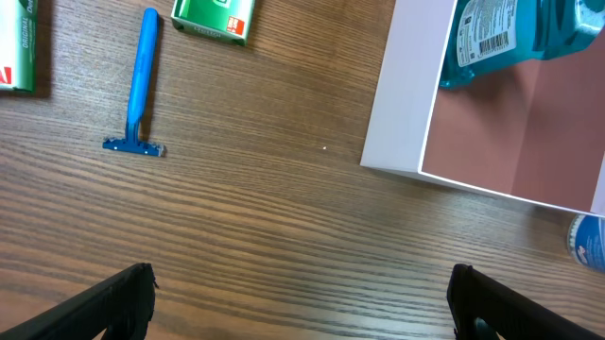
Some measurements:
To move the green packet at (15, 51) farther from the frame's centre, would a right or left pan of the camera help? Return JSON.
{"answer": "right"}
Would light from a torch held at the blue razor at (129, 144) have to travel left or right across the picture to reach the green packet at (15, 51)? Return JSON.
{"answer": "left"}
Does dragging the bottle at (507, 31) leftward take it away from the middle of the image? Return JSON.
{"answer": "no"}
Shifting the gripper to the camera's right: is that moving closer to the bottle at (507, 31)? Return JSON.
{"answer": "yes"}
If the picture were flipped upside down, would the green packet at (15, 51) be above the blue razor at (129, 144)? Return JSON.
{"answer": "no"}
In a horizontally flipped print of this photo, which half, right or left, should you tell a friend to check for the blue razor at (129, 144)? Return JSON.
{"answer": "right"}
